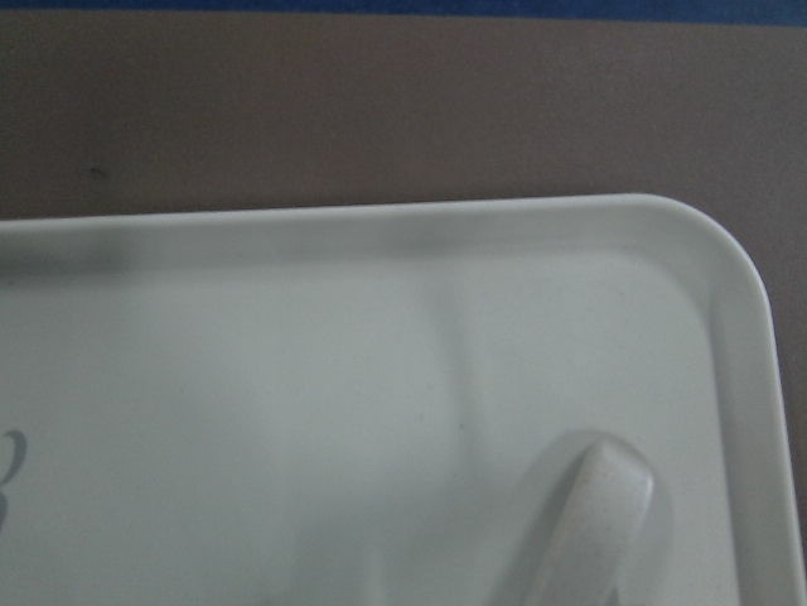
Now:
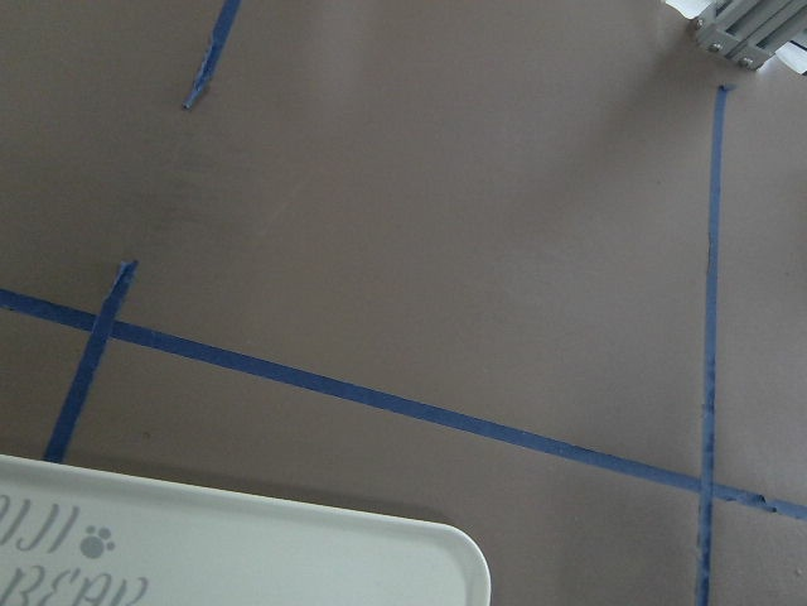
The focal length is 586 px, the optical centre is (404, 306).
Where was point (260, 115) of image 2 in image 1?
out of view
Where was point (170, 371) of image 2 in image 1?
[111, 45]
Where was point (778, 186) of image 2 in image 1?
out of view
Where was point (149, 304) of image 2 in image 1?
out of view
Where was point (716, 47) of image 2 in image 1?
out of view
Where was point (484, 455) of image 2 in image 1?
[792, 62]
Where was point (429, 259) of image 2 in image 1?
out of view
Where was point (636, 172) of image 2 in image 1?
out of view
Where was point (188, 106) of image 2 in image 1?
out of view
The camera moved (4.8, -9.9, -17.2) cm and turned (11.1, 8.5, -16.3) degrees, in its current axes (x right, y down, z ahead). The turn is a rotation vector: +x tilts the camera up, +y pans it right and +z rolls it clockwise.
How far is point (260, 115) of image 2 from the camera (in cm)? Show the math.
Match in image 1: out of view, so can't triangulate
Depth ~ 38.4 cm
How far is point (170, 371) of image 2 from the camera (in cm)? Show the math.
Match in image 1: (111, 45)
Lens distortion: small
Corrected for the turn = (111, 45) rotated by (-11.1, -8.5, 16.3) degrees = (95, 75)
Disparity in y = 75 - 371 = -296 px
Pixels from centre = 75 - 306 = -231 px
Depth = (focal length * move down - pixels from centre * move ahead) / disparity = (586 * (-9.9) - (-231) * (-17.2)) / (-296) = (-5801.4 - 3973.2) / (-296) = -9774.6 / (-296) = 33.0 cm
